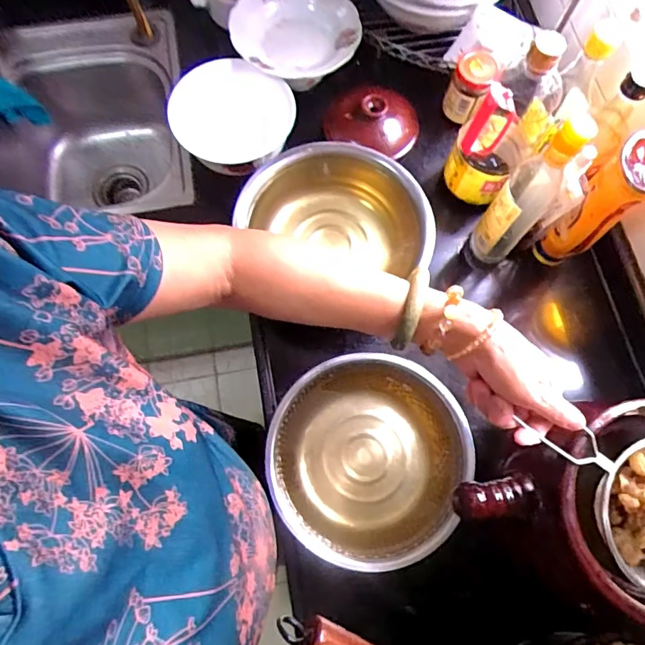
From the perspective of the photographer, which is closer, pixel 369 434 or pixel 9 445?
pixel 9 445

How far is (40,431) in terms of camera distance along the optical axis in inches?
8.44

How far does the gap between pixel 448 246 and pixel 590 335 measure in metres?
0.266

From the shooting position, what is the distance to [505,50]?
0.719m

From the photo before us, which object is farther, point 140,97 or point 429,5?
point 140,97

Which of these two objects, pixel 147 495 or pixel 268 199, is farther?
pixel 268 199

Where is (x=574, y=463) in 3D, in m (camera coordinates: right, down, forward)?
(0.222, 0.125, 0.410)

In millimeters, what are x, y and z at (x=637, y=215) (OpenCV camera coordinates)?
(423, -144, 623)

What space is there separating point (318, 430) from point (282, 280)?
287mm

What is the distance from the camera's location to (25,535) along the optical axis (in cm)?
20.0

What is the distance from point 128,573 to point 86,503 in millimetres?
47

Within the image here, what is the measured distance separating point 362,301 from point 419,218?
30.9 cm

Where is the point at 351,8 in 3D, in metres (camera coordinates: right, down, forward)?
(0.045, -0.486, 0.720)

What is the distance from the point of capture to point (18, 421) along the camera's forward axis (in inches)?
8.20

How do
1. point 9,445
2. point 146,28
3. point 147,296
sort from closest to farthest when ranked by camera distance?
point 9,445
point 147,296
point 146,28

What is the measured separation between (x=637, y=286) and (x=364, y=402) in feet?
1.407

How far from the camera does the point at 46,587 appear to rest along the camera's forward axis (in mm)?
196

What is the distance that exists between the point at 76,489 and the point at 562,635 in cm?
59.9

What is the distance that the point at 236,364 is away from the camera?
5.187 feet

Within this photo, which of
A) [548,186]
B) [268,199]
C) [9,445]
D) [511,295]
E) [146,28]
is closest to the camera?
[9,445]

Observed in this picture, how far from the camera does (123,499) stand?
0.252m

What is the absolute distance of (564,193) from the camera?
1.986 feet

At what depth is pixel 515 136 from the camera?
0.671 m
